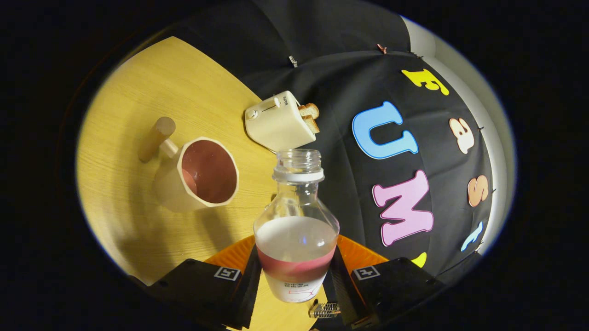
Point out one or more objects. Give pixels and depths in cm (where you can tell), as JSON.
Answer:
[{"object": "uncapped juice bottle", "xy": [297, 234], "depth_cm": 8.7}, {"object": "bench", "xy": [152, 92]}, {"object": "cream faceted cup", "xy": [198, 177]}]

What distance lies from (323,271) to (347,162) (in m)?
0.608

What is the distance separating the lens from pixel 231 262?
8.1cm

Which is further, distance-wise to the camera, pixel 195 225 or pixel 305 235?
pixel 195 225

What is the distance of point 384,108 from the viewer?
0.619 m

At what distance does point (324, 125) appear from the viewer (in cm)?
71.2

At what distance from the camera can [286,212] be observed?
0.094 metres

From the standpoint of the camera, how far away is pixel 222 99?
14.10 inches

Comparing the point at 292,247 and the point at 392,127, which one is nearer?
the point at 292,247

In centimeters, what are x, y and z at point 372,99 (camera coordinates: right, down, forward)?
(39.2, -43.6, 64.6)

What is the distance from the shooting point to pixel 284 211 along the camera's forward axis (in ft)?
0.310

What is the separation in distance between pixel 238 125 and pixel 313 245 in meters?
0.414

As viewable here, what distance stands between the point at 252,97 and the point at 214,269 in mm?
697

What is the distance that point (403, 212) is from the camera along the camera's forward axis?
0.529 metres

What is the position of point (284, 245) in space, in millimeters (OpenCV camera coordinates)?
(-9, 54, 85)

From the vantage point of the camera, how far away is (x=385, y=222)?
1.809 ft

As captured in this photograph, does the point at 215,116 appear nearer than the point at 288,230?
No

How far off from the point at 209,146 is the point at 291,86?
0.874 m
